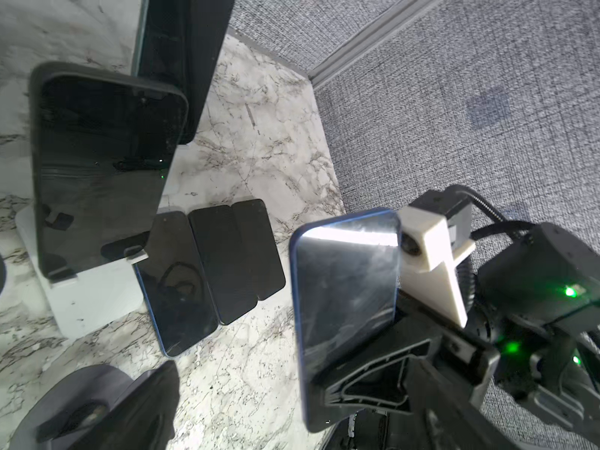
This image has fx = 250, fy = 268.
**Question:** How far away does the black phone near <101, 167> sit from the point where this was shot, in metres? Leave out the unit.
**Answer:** 0.142

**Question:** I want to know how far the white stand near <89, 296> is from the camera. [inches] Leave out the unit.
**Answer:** 8.6

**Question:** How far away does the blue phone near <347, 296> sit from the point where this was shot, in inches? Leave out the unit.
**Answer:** 5.6

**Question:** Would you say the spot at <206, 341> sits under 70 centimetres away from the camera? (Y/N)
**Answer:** Y

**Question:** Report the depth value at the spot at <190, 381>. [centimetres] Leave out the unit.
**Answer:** 27.6

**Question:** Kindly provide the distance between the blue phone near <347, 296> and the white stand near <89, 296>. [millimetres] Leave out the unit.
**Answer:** 229

